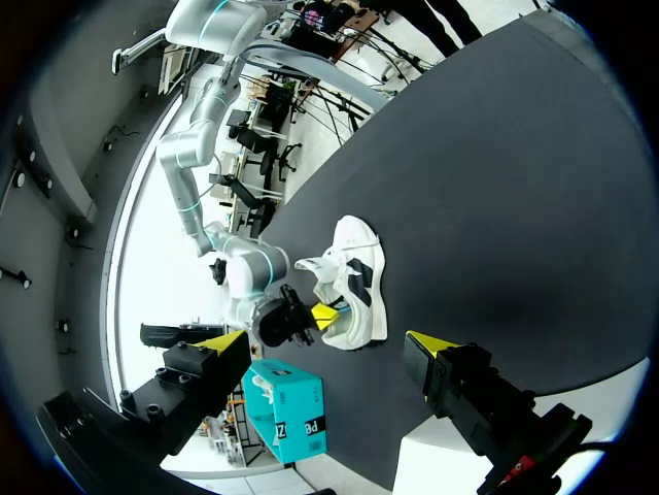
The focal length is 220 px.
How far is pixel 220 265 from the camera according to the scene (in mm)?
2775

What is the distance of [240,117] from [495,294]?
503.2 cm

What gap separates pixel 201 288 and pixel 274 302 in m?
3.022

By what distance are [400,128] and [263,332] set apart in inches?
20.93

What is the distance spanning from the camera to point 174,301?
257.6cm

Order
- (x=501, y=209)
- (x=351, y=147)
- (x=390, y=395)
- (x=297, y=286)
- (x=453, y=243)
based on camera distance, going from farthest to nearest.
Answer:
(x=297, y=286) → (x=351, y=147) → (x=390, y=395) → (x=453, y=243) → (x=501, y=209)

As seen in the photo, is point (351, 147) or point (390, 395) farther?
point (351, 147)

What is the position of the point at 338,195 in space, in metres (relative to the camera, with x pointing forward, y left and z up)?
(0.617, -0.031, 0.167)

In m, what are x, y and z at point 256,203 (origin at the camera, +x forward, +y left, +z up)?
(2.437, 0.835, 0.582)

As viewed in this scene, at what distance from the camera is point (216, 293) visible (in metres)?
2.955

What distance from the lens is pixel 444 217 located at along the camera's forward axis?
1.093 feet

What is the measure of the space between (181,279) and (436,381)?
3.481 m

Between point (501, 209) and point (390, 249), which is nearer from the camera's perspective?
point (501, 209)

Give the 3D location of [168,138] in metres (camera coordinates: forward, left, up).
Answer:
(0.453, 0.476, 0.341)

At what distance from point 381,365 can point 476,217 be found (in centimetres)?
33.8

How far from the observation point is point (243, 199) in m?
2.423

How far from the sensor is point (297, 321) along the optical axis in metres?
0.408

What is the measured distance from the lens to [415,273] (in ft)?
1.225

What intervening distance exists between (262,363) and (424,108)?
97.2 centimetres

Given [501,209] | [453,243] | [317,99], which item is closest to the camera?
[501,209]

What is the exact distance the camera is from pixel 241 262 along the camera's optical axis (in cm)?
53.1

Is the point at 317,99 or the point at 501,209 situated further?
the point at 317,99

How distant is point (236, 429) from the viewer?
2100 millimetres
